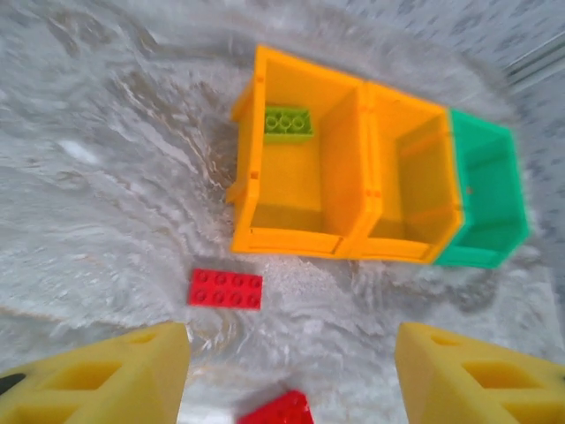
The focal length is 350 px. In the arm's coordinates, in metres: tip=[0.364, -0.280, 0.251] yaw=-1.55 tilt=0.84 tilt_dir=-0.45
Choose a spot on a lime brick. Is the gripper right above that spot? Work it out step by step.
Lime brick: at (289, 124)
Going straight down, the gripper lands at: (168, 321)
Offset right in the picture ≈ 0.100 m
Offset up in the picture ≈ 0.200 m
Picture right, in the arm's axes = (cos(yaw), sin(yaw)) = (cos(-1.55), sin(-1.55)) = (0.021, -1.000)
Picture up, in the arm's axes = (-sin(yaw), cos(yaw)) = (1.000, 0.021)
Move = offset right · picture right + offset up · picture up = 0.100 · (0.021, -1.000) + 0.200 · (1.000, 0.021) = (0.202, -0.096) m
Target = tip + move = (0.364, -0.280) + (0.202, -0.096) = (0.566, -0.376) m
Distance to move = √(0.202² + (-0.096)²) = 0.224 m
Lined up (within 0.02 m)? 0.224 ≥ 0.02, so no
